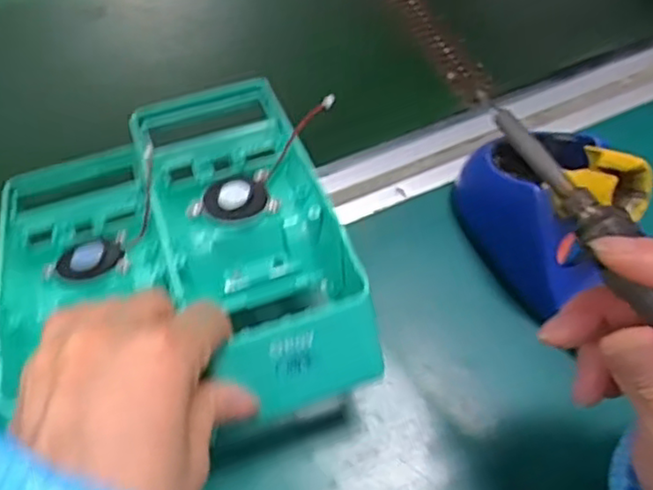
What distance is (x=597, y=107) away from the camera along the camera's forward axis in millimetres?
459

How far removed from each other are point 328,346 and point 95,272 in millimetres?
131

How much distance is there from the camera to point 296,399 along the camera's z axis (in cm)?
29.5

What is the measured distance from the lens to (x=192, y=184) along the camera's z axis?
13.89 inches

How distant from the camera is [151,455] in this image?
213 mm

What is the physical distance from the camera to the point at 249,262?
0.344 meters

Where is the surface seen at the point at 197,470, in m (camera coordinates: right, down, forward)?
(-0.045, 0.079, 0.238)

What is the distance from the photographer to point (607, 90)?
1.527 feet

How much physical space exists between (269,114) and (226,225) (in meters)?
0.073

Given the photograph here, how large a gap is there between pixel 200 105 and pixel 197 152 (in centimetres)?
3.6

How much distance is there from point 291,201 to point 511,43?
37.1cm

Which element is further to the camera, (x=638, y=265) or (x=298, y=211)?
(x=298, y=211)

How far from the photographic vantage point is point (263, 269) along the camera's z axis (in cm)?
34.7

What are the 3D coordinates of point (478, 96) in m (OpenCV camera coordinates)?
(0.105, -0.103, 0.472)

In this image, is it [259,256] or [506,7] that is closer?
[259,256]

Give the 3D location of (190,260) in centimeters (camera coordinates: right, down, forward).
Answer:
(-6.6, 0.8, 32.9)

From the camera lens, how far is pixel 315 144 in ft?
2.136

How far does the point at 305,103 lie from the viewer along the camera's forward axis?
2.130ft

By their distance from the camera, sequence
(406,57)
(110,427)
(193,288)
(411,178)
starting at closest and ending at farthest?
(110,427), (193,288), (411,178), (406,57)

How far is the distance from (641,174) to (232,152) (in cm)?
20.7

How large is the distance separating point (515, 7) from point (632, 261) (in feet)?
1.514

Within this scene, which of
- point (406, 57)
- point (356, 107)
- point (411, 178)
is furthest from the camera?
point (356, 107)

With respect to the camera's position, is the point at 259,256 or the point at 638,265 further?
the point at 259,256
